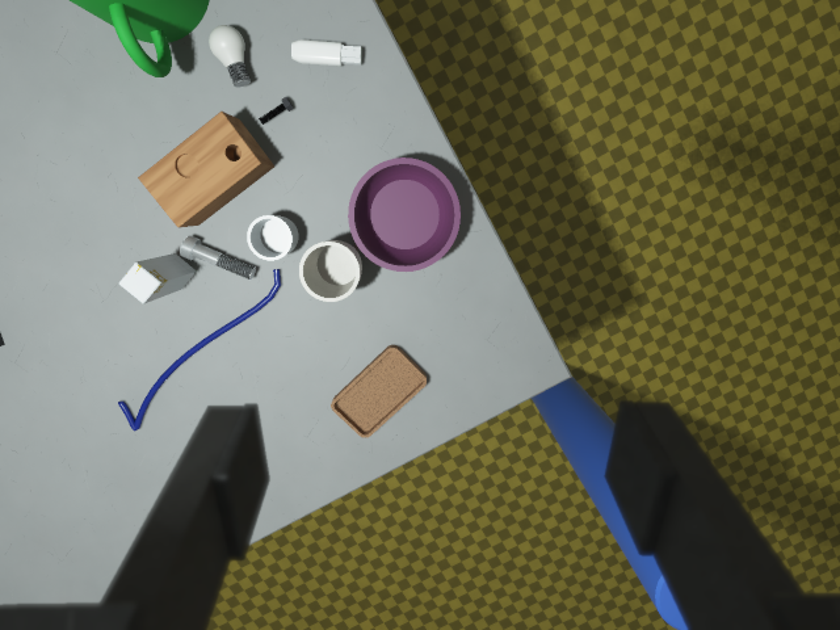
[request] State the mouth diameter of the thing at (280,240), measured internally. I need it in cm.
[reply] 3.0
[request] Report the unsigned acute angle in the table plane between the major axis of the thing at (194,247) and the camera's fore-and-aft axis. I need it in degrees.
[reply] 63
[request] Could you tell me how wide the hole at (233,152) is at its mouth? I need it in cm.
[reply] 1.2
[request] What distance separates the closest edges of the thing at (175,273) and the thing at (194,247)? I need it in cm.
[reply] 0.5
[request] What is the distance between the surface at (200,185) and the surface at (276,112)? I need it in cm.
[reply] 8.4
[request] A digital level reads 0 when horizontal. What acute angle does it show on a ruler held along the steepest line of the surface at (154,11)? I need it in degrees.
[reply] 90
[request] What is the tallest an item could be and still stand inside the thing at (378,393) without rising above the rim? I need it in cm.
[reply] 0.8
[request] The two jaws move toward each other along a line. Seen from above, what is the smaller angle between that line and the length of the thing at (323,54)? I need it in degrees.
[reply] 4
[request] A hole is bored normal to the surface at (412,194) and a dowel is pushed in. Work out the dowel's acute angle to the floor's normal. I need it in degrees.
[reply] 0
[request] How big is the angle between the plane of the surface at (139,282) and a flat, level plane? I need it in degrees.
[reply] 0
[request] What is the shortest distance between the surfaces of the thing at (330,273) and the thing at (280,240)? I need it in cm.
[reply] 1.4
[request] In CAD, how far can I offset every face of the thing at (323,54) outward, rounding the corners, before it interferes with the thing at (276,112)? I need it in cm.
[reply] 2.7
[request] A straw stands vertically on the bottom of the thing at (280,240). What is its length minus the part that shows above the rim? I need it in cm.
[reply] 2.5
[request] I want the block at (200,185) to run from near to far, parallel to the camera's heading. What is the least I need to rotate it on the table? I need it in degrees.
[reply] 58
